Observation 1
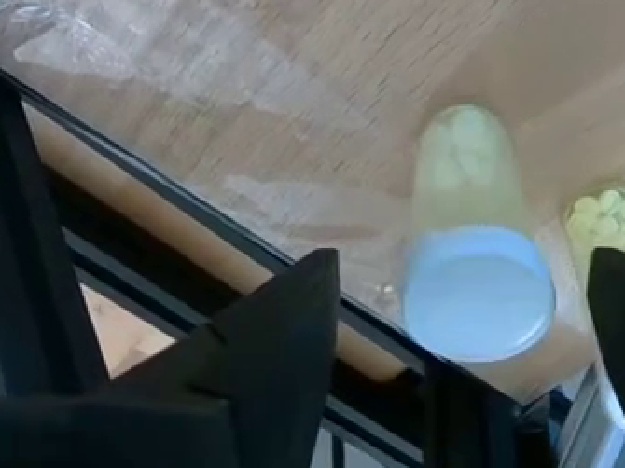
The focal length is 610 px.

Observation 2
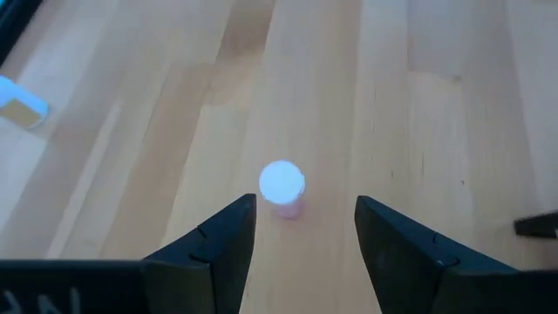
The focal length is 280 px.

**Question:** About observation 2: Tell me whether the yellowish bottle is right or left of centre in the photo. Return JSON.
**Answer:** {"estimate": "left"}

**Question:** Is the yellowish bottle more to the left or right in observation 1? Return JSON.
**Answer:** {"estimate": "right"}

